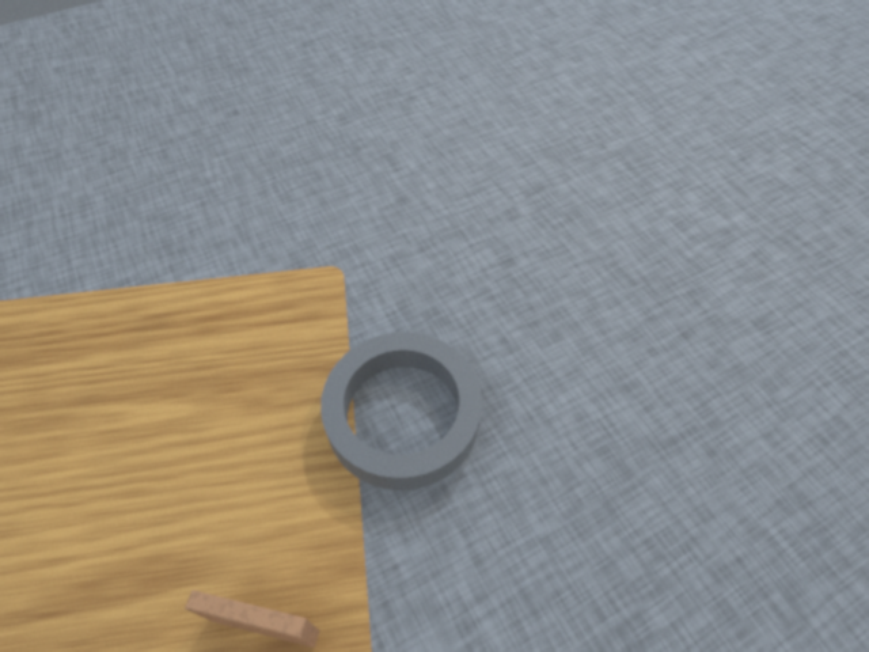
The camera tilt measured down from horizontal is 56 deg.
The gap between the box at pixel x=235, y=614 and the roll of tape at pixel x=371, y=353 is 87 millimetres.
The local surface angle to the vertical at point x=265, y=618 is 90 deg.
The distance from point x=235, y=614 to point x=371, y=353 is 177 millimetres.
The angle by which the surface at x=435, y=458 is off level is 0 deg.
